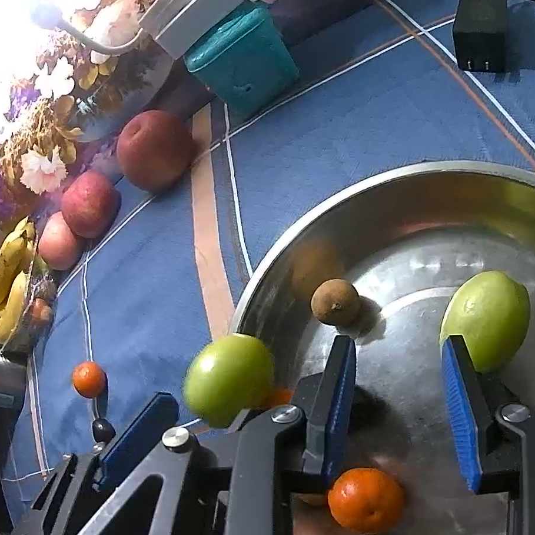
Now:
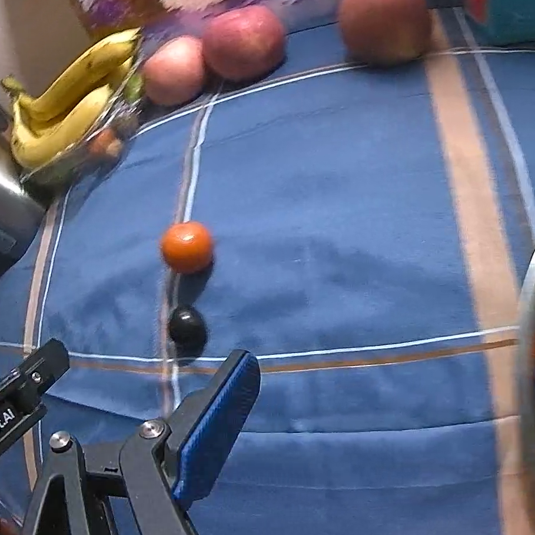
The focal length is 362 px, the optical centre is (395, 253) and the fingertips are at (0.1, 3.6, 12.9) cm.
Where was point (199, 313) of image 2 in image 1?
[108, 421]
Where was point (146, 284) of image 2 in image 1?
[84, 408]
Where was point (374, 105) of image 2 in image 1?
[163, 229]
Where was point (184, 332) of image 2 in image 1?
[101, 436]
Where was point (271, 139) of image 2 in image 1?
[115, 283]
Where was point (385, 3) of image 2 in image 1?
[137, 145]
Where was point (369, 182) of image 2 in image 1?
[161, 300]
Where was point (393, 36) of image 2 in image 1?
[153, 169]
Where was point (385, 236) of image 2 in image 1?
[172, 339]
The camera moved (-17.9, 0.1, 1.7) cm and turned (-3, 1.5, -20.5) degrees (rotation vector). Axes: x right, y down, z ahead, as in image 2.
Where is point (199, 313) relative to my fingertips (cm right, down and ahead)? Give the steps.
In image 1: (108, 421)
Lens distortion: too large to triangulate
Estimated depth ≈ 20.0 cm
Right of the camera ≈ -12.3 cm
Down from the camera ≈ 3.7 cm
Offset = (right, down, depth) − fingertips = (-12.3, 3.7, 20.0) − (0.1, 3.6, 12.9) = (-12.4, 0.1, 7.1) cm
If I closed now, would that point be between the fingertips? no
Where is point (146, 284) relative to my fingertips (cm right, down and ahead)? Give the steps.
In image 1: (84, 408)
Lens distortion: too large to triangulate
Estimated depth ≈ 22.0 cm
Right of the camera ≈ -18.3 cm
Down from the camera ≈ 2.3 cm
Offset = (right, down, depth) − fingertips = (-18.3, 2.3, 22.0) − (0.1, 3.6, 12.9) = (-18.4, -1.3, 9.1) cm
If I closed now, would that point be between the fingertips? no
